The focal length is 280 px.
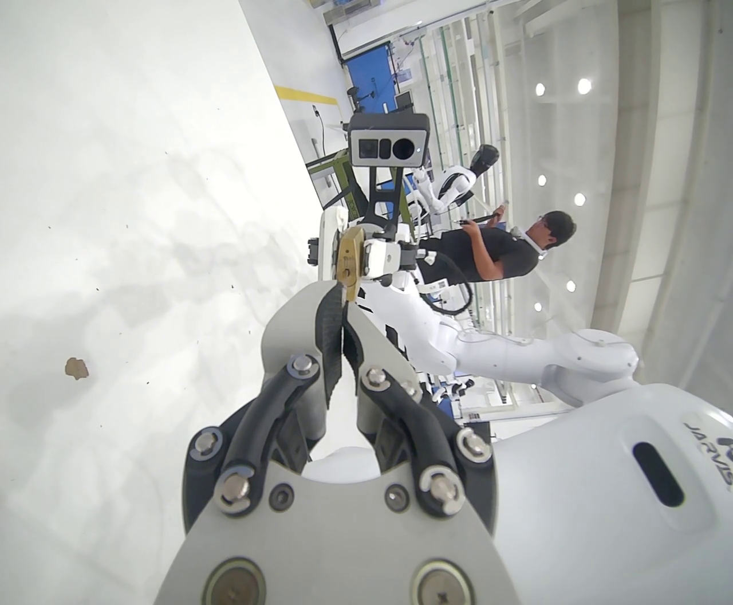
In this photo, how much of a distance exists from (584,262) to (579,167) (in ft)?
5.40

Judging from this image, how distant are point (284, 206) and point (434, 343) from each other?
14.67 inches

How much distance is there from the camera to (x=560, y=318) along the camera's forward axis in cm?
533.6

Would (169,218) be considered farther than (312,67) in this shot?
No

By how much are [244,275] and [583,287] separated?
6.48m

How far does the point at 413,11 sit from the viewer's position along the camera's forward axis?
12.540 ft

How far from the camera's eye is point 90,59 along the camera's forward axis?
0.19m

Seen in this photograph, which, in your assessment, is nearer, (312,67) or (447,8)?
(312,67)

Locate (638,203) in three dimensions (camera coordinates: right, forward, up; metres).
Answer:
(4.343, 3.751, 1.524)

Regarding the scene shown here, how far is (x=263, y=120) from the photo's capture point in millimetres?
454

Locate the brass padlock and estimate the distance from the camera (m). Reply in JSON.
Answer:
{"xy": [350, 261], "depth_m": 0.166}

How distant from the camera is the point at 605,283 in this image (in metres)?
4.69

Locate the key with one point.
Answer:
(345, 294)

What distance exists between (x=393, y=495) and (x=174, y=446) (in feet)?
0.70

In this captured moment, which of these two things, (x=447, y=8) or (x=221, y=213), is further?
(x=447, y=8)

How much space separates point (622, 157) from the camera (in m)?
3.76

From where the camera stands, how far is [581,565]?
23.8cm

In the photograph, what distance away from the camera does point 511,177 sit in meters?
5.07

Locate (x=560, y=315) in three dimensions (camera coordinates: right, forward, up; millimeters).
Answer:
(4257, 5324, -200)
